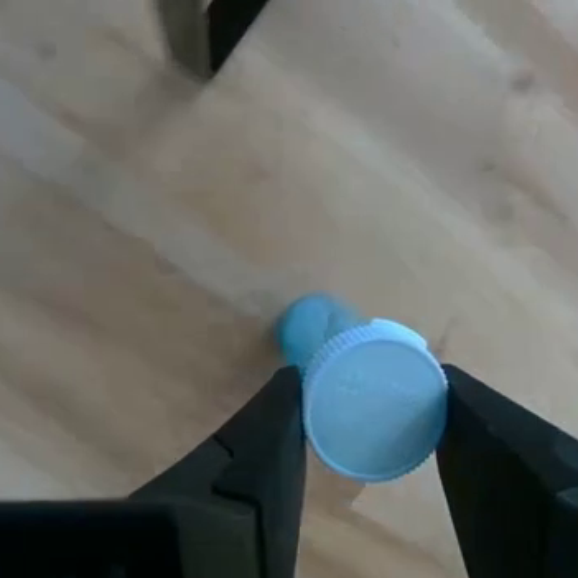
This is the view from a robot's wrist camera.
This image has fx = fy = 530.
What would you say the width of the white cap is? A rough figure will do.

24 mm

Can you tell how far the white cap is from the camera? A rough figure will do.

88 mm

